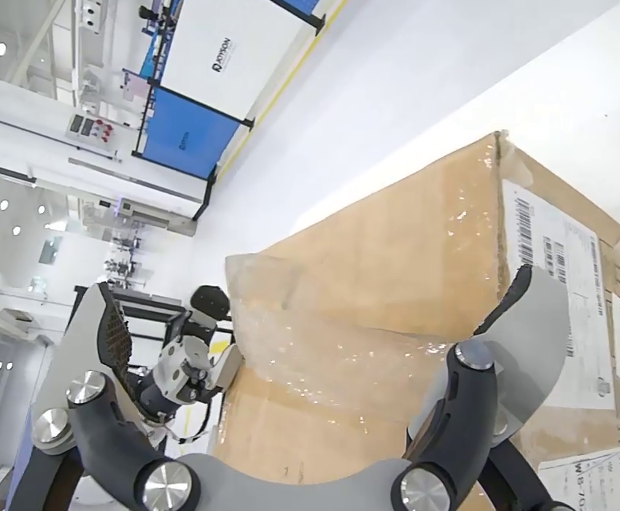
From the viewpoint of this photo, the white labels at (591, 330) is 0.2 metres away.
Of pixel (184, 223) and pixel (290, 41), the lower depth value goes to pixel (290, 41).
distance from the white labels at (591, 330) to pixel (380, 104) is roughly 1.8 metres
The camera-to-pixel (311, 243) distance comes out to 0.3 metres.
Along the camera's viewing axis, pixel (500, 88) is 0.4 metres out.
